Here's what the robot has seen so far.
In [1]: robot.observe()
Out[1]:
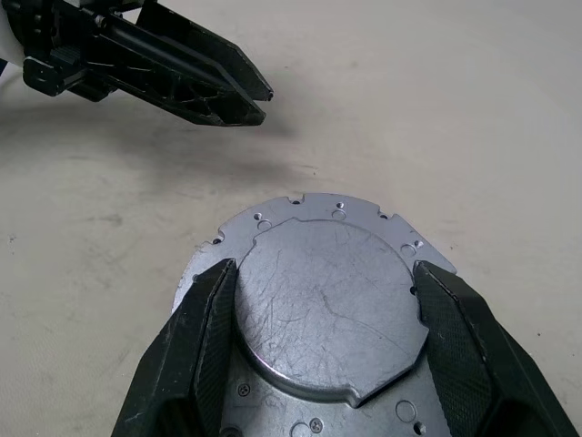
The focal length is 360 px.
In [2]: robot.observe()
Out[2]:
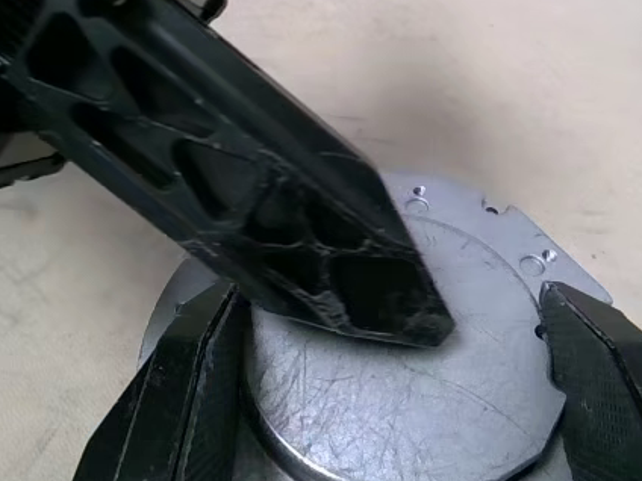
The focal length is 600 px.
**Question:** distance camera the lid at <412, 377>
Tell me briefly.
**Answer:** Estimated at 0.096m.

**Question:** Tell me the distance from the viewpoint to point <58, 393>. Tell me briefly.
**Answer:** Estimated at 0.112m.

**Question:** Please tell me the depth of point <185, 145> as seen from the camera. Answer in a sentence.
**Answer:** Point <185, 145> sits about 0.081m away.

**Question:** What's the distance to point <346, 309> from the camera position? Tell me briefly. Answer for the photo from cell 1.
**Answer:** About 0.097m.

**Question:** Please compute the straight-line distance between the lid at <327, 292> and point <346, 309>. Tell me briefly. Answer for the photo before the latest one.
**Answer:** 0.007m or so.

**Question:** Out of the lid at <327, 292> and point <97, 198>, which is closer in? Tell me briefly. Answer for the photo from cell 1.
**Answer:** Closer: the lid at <327, 292>

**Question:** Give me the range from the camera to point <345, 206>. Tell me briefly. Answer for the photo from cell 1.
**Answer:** Roughly 0.122m.

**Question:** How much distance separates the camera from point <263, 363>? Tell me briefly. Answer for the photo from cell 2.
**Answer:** Looks like 0.096m.

